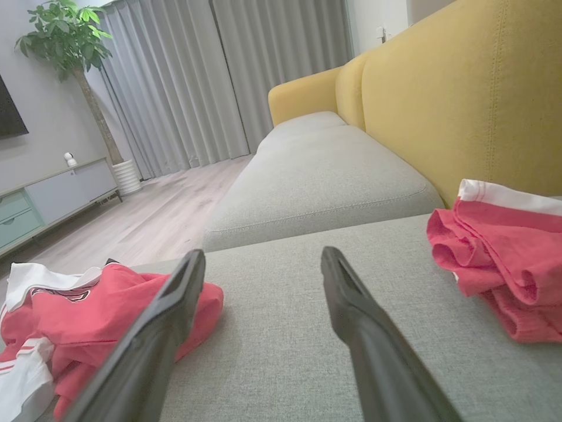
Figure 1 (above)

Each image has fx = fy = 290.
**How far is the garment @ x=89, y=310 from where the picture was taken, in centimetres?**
about 21.9 centimeters

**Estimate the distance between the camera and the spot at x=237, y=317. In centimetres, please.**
about 28.3 centimeters

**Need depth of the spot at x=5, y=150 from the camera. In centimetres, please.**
about 219.0 centimeters

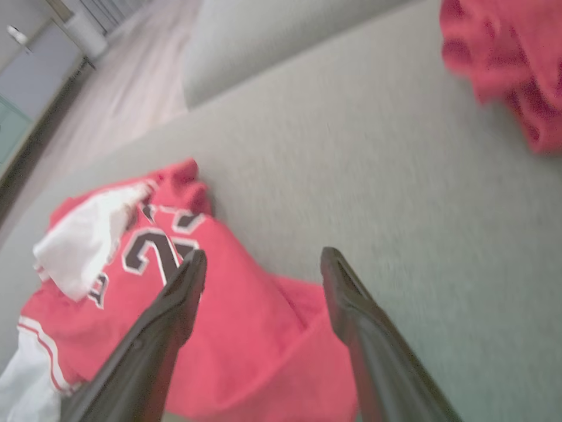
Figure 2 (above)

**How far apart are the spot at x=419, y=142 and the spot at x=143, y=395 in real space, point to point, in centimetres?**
about 21.9 centimeters

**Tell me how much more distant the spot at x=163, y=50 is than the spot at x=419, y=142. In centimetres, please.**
about 176.4 centimeters

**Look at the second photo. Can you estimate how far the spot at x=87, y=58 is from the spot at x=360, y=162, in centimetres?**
about 347.6 centimeters

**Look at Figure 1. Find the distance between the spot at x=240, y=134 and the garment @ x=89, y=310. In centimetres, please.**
about 382.6 centimeters

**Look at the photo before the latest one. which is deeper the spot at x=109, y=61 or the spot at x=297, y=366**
the spot at x=109, y=61

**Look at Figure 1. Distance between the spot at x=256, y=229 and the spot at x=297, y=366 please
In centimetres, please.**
about 45.2 centimeters

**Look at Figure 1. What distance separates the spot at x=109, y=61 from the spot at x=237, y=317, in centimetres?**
about 436.4 centimeters

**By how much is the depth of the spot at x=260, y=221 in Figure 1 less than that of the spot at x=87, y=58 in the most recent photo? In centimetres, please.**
206.1 centimeters

